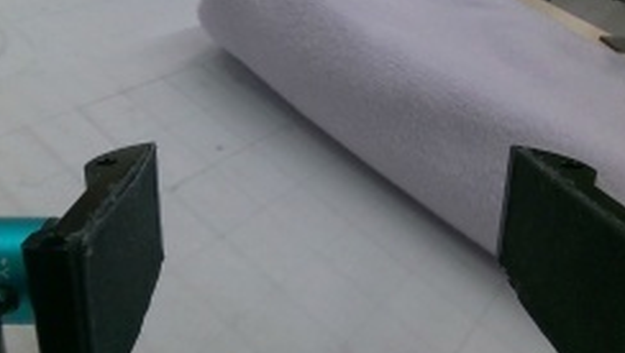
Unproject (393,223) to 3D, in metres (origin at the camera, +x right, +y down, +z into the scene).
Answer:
(0.027, 0.016, 0.194)

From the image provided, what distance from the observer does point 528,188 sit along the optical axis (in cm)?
9.7

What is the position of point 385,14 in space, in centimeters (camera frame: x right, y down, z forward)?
(2.9, -6.6, 22.4)

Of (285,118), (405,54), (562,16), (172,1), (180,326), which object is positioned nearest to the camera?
(180,326)

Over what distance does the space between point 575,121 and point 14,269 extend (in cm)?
17.2

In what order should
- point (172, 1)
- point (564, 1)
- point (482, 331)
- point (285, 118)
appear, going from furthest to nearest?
point (564, 1) → point (172, 1) → point (285, 118) → point (482, 331)

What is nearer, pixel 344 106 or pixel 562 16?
pixel 344 106

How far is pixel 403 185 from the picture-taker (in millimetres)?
198

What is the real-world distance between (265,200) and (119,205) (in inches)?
4.14

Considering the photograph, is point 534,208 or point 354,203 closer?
point 534,208

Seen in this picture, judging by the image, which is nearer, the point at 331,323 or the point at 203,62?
the point at 331,323

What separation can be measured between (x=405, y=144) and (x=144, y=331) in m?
0.103

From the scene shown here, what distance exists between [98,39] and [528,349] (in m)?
0.194

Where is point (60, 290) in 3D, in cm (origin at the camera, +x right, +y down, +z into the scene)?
(-3.1, 1.4, 6.7)

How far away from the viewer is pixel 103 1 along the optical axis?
244mm

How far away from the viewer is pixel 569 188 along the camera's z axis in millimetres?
86

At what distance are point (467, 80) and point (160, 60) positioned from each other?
12.1cm

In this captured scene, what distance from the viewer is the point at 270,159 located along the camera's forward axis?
0.199 meters

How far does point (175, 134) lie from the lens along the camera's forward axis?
194mm

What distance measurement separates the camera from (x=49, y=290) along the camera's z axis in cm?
6.7

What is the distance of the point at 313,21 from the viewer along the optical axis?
0.197m

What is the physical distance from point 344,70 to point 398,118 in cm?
2.5

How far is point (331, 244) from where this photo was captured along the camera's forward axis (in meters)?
0.178
